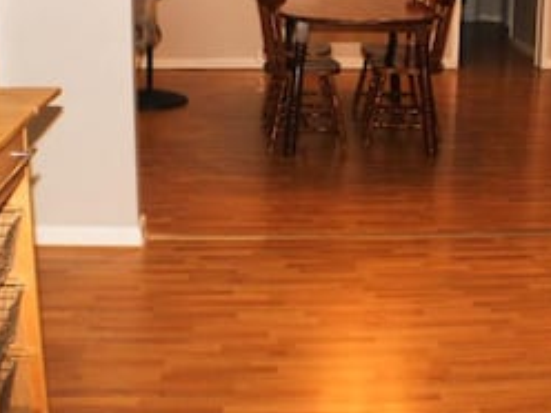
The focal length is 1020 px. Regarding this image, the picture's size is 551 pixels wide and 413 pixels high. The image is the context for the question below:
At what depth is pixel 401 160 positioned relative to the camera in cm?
519

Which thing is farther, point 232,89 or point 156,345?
point 232,89

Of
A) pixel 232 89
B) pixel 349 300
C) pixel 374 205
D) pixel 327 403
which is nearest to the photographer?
pixel 327 403

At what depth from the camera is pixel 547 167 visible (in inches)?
200

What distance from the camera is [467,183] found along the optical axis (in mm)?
4799

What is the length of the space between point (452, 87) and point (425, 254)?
3302mm

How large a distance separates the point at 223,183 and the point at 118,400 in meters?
2.07

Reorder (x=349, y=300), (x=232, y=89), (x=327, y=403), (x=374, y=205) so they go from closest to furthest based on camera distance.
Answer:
1. (x=327, y=403)
2. (x=349, y=300)
3. (x=374, y=205)
4. (x=232, y=89)

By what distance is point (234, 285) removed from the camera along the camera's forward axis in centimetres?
361

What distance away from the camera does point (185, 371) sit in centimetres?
299

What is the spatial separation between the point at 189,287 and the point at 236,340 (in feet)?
1.52

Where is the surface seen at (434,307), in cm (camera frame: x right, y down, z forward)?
(53, 33, 341)

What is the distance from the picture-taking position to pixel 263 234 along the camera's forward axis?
4.11 metres

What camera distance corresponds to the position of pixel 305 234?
4127mm

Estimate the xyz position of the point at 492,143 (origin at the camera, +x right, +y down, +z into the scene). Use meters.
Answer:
(1.18, -0.34, 5.52)

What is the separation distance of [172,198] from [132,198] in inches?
24.6

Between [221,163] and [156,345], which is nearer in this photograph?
[156,345]

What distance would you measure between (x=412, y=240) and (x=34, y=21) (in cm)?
165

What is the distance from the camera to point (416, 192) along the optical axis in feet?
15.4

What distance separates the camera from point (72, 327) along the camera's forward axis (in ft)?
10.8

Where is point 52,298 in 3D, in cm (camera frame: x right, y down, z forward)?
(-73, 30, 350)

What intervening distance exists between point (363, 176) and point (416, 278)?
4.34ft

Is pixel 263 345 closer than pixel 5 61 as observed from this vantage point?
Yes
